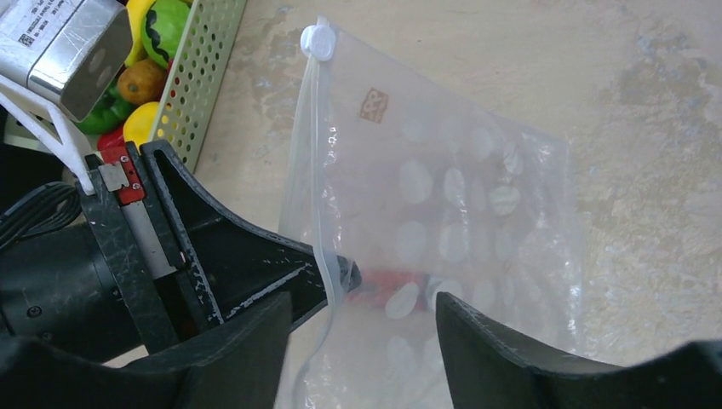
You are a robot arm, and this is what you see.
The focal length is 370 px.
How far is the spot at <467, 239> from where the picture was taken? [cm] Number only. 35.0
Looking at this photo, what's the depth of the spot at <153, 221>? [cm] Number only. 13.6
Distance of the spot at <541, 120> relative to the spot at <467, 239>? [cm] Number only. 14.6
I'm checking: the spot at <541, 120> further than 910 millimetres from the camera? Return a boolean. False
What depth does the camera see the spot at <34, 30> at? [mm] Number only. 125
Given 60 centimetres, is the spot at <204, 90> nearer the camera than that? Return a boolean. True
